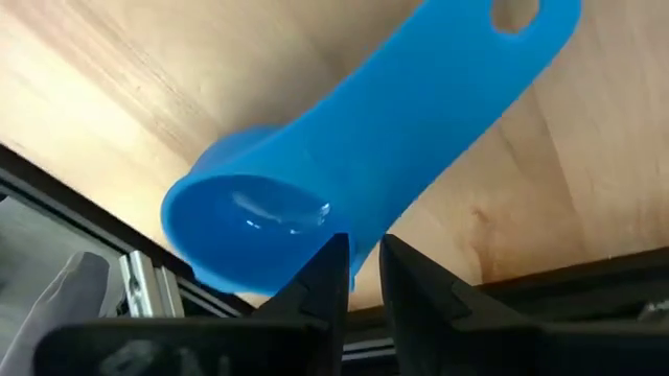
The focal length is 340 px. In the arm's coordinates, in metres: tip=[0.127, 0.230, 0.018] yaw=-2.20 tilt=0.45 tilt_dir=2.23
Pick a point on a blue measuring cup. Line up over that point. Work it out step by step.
Blue measuring cup: at (345, 167)
Spot straight below the gripper: (372, 170)
Offset right in the picture ~ -0.008 m
Offset up in the picture ~ 0.026 m
Picture right, in the arm's axes = (cos(yaw), sin(yaw)) = (cos(-2.20), sin(-2.20)) = (-0.589, -0.808)
Picture up, in the arm's axes = (-sin(yaw), cos(yaw)) = (0.808, -0.589)
Move = offset right * picture right + offset up * picture up = -0.008 * (-0.589, -0.808) + 0.026 * (0.808, -0.589) = (0.026, -0.009) m
Target = tip + move = (0.127, 0.230) + (0.026, -0.009) = (0.153, 0.221) m
Length of the move = sqrt(0.026**2 + (-0.009)**2) = 0.028 m
Already lined up (within 0.02 m)? 0.028 >= 0.02, so no
